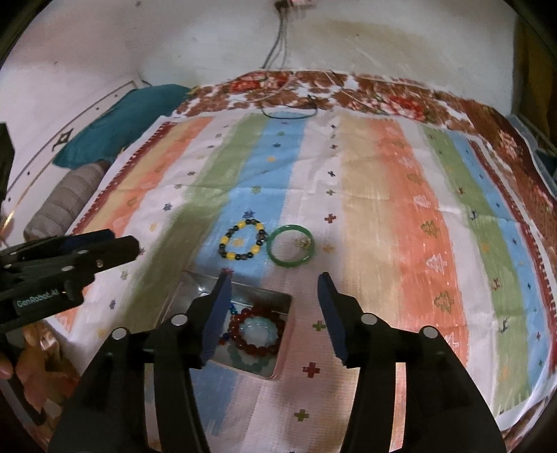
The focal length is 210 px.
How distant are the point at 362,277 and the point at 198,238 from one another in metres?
0.270

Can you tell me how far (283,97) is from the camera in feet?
2.350

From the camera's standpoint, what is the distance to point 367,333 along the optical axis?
0.069 m

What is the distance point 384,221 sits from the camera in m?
0.330

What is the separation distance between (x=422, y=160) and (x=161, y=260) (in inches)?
24.27

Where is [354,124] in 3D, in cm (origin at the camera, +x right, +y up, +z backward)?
(22.7, 30.5, -55.1)

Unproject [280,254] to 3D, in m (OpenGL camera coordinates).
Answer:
(0.003, -0.039, -0.318)

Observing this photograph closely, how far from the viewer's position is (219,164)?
48.8 centimetres

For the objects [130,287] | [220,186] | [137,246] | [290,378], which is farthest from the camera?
[220,186]

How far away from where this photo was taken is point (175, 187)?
44.8 cm

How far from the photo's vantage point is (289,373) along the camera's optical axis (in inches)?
8.10

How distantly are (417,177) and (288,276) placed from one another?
35.9 cm

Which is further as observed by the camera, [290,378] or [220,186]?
[220,186]

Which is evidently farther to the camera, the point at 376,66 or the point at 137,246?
the point at 376,66

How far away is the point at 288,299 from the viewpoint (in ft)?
0.715

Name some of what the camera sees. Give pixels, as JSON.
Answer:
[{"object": "red bead bracelet", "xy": [257, 330]}]

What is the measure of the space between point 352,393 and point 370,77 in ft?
3.342

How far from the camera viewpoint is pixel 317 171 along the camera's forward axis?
1.385 ft
